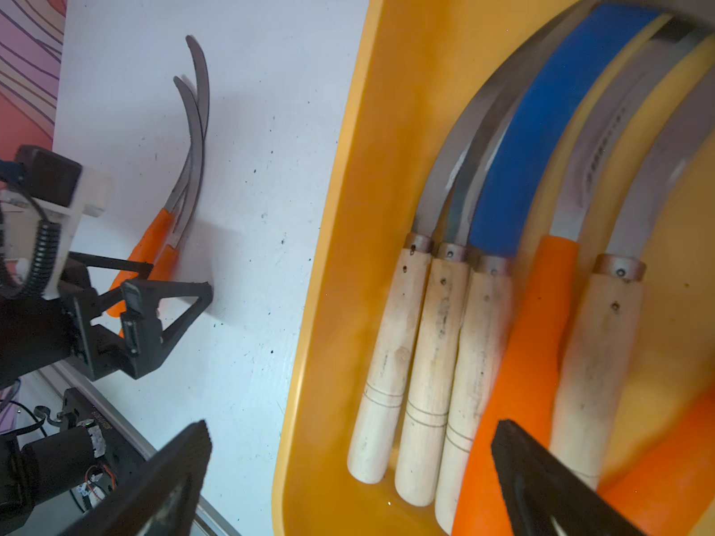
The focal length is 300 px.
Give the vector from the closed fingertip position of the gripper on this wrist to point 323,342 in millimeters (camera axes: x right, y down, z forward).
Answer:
(-18, -14, 64)

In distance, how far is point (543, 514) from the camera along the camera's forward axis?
0.074m

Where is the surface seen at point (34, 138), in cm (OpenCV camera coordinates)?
(-52.0, -19.4, 47.5)

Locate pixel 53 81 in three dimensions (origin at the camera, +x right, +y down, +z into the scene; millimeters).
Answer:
(-494, -283, 480)

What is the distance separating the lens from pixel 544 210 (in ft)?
0.513

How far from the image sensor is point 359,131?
0.465 ft

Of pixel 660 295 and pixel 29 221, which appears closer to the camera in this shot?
pixel 660 295

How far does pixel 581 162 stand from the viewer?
146 millimetres

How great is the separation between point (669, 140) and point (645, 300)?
0.219ft

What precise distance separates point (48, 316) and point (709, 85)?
38.9 cm

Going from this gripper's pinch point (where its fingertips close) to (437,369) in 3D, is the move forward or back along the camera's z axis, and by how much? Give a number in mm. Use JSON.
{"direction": "forward", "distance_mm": 67}

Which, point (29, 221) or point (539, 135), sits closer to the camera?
point (539, 135)

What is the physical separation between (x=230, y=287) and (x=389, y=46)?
0.723 feet

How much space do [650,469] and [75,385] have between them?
0.599m

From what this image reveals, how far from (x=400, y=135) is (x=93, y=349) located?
0.253m

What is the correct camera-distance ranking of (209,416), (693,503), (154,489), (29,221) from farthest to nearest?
(209,416) → (29,221) → (693,503) → (154,489)

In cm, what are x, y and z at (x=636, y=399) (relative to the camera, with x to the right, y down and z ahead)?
(13.1, 5.7, 14.1)

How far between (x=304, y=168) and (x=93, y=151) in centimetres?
36.8

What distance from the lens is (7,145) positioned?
45.5 cm

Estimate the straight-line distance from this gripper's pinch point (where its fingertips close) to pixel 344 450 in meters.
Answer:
0.107

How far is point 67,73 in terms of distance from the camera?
1.489 ft

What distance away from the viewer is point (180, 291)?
0.252 metres

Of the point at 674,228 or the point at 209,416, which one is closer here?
the point at 674,228

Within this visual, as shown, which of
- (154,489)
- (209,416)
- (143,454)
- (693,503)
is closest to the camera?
(154,489)

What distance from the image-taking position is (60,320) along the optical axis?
8.44 inches

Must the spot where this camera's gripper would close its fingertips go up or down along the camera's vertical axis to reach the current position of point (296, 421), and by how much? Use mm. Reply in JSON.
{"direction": "down", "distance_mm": 23}

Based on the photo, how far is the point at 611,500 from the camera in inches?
5.36
